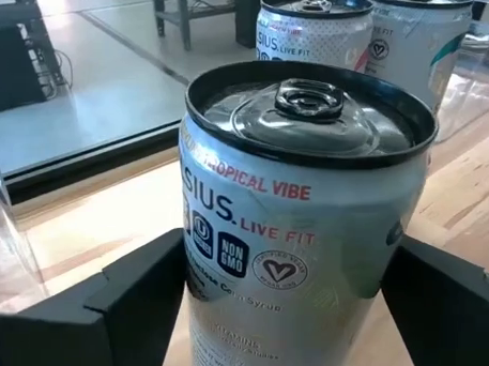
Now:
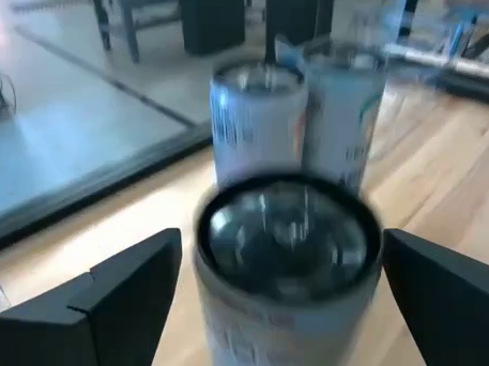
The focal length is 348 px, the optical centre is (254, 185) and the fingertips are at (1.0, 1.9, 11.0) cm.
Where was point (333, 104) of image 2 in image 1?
[401, 43]
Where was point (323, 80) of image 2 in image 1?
[392, 14]
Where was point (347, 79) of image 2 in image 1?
[421, 13]
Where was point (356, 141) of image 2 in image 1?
[424, 89]
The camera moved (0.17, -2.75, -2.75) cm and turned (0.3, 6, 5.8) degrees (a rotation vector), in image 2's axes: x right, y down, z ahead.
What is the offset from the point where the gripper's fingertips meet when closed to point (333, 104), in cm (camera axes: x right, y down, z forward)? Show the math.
Same point in image 1: (401, 43)
Lens distortion: small
Without the rotation = (401, 43) rotated by (-0.3, -6, -5.8) degrees = (345, 38)
Disparity in y = 38 - 104 = -66 px
Pixels from centre = 38 - 185 = -147 px
Depth = (focal length · move down - pixels from centre · move ahead) / disparity = (348 · (-2.75) - (-147) · (-2.75)) / (-66) = (-957 - 404.25) / (-66) = -1361.25 / (-66) = 20.6 cm
Right of the camera = (x - centre x) · depth / focal length = (333 - 254) · 20.6 / 348 = 4.7 cm
Down from the camera = (y - centre y) · depth / focal length = (104 - 185) · 20.6 / 348 = -4.8 cm
From the fingertips = (right, down, depth) - fingertips = (4.7, -4.8, 20.6) - (1.0, 1.9, 11.0) = (3.7, -6.7, 9.6) cm
Between the fingers? no
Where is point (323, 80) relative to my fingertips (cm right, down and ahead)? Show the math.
Same point in image 1: (392, 14)
Lens distortion: small
Without the rotation = (392, 14) rotated by (-0.3, -6, -5.8) degrees = (334, 11)
Disparity in y = 11 - 80 = -69 px
Pixels from centre = 11 - 185 = -174 px
Depth = (focal length · move down - pixels from centre · move ahead) / disparity = (348 · (-2.75) - (-174) · (-2.75)) / (-69) = (-957 - 478.5) / (-69) = -1435.5 / (-69) = 20.8 cm
Right of the camera = (x - centre x) · depth / focal length = (323 - 254) · 20.8 / 348 = 4.1 cm
Down from the camera = (y - centre y) · depth / focal length = (80 - 185) · 20.8 / 348 = -6.3 cm
From the fingertips = (right, down, depth) - fingertips = (4.1, -6.3, 20.8) - (1.0, 1.9, 11.0) = (3.1, -8.2, 9.8) cm
Between the fingers? no
